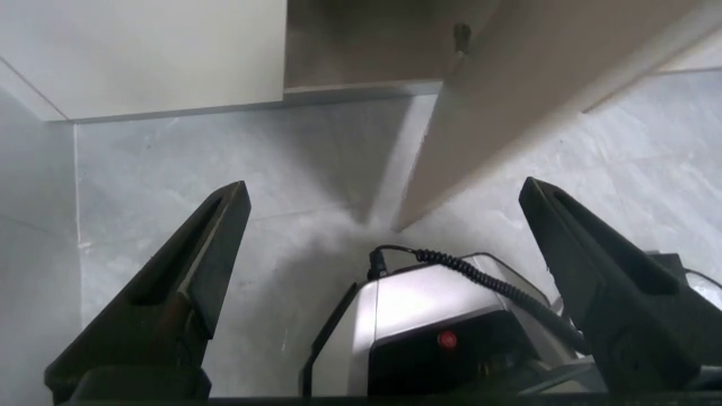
The point at 266,367 sits 72.5cm from the camera.
The camera's distance to the point at 402,370 comes out to 55.0cm.
The camera sees the point at 11,203 at a depth of 55.1cm.
The range from the camera to the point at 264,245 is 78.9cm.
